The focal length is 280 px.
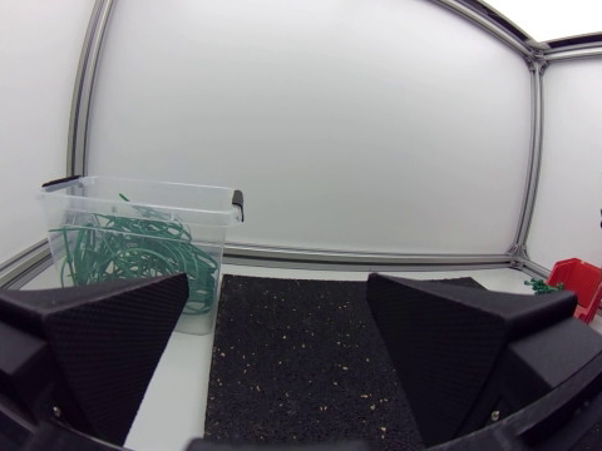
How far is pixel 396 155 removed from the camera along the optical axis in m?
0.660

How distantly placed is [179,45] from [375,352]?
2.260 ft

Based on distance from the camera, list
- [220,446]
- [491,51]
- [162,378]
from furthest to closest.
[491,51] → [162,378] → [220,446]

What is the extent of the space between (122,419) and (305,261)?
583mm

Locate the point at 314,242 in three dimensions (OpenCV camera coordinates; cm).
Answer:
(3.2, 4.0, 67.7)

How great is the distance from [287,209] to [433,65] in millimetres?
549

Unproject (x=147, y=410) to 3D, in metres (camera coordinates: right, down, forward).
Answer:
(-0.140, 0.182, 0.201)

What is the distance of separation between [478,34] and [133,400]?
3.428 ft

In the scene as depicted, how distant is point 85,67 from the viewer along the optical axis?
16.40 inches

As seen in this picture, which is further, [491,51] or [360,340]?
[491,51]

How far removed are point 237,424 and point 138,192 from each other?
15.22 inches

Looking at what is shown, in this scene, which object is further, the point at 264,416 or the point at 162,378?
the point at 162,378

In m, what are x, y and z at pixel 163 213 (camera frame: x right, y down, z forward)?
(-0.142, -0.011, 0.272)

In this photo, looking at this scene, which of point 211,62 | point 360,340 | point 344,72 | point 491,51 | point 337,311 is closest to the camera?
point 360,340

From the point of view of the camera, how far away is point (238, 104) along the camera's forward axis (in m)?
0.561

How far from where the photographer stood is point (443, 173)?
0.700 metres

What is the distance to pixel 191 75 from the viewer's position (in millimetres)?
521

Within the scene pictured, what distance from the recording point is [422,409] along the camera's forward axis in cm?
7.0

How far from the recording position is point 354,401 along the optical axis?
0.842 feet

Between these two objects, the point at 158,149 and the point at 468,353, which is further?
the point at 158,149

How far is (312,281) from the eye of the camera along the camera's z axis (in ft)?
1.776

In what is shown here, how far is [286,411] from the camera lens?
0.235 m

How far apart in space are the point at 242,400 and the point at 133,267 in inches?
7.74
